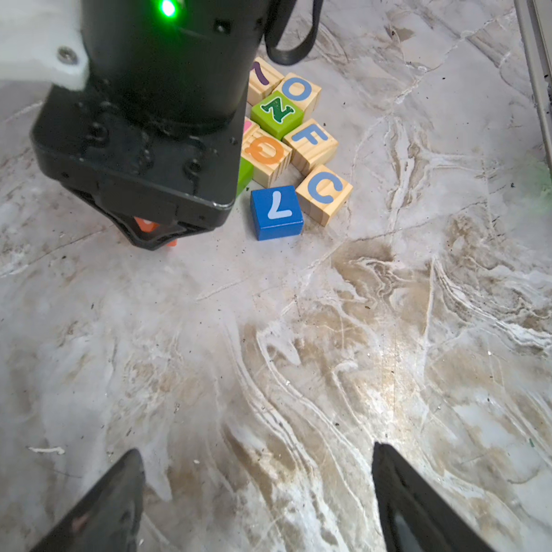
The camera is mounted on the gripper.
### What does the wood block at column 311, row 142 measure across?
a. 4.8 cm
b. 10.4 cm
c. 7.1 cm
d. 3.3 cm
d

### how far away is the plain-wood cube at column 296, row 87 from the camera in this shot
a. 11.4 cm
b. 24.4 cm
b

### If you stretched a string from the wood block at column 311, row 142 straight to the plain-wood cube at column 296, row 87, how long would it be?
a. 0.8 cm
b. 5.3 cm
c. 2.8 cm
d. 1.5 cm
b

